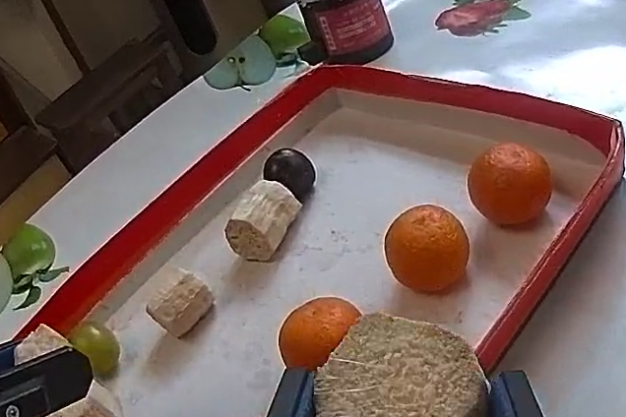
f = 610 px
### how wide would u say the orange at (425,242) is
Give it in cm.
~3.3 centimeters.

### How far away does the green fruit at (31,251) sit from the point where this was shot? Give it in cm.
~35.3 centimeters.

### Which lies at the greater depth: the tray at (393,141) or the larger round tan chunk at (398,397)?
The tray.

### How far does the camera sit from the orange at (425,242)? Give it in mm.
~237 millimeters.

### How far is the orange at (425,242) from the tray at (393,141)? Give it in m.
~0.116 meters.

